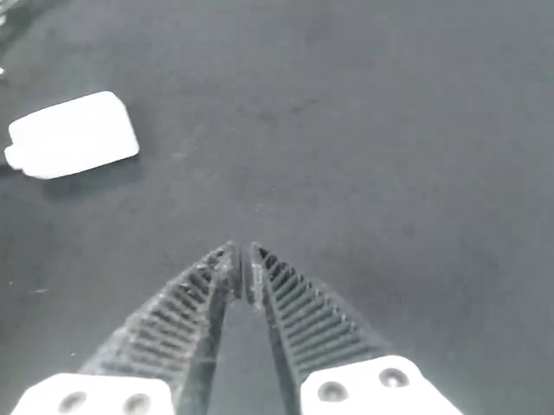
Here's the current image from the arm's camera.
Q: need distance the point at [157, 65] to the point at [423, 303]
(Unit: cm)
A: 19.6 cm
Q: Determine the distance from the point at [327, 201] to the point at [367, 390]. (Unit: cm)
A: 14.8 cm
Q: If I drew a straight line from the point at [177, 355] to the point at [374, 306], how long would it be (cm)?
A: 15.3 cm
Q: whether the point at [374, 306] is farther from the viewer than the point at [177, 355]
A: yes
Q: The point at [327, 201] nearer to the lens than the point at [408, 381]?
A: no
